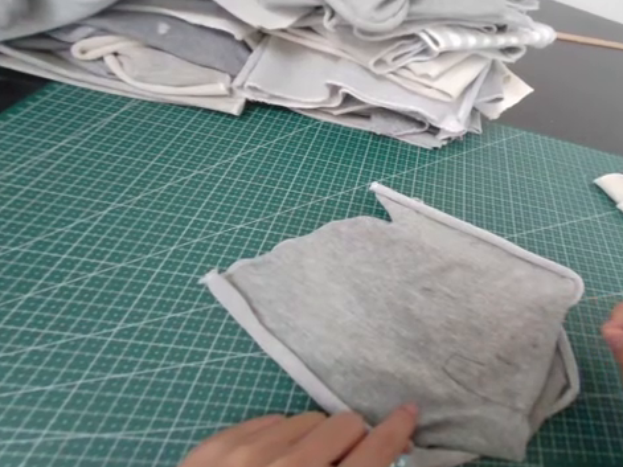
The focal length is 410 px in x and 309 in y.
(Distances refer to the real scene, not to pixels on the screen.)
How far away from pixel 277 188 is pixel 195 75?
153mm

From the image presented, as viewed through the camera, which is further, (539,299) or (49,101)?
(49,101)

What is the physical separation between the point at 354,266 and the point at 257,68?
0.246 meters

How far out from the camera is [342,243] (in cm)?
31.6

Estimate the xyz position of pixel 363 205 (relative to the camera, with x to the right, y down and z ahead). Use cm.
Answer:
(4.3, -3.1, 33.9)

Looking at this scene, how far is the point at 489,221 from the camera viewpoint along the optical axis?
1.136 ft

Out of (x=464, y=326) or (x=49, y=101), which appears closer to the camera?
(x=464, y=326)

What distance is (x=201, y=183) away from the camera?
33.4 cm

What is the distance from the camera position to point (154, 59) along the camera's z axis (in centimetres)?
35.3

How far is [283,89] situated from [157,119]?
0.353ft

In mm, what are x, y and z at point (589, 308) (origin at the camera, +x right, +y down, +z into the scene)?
(222, 84, 304)

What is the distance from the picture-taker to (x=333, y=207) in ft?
1.102

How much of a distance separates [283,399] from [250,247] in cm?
12.1

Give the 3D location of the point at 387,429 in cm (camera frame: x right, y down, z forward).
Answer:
(3.9, 12.4, 21.9)

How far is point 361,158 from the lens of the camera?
0.372 meters

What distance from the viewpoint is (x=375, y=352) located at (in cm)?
26.3

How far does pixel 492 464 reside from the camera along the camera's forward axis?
24.3 cm

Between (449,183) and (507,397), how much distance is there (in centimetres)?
22.7

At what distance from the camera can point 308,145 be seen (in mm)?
372

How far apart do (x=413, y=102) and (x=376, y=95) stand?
0.112 ft
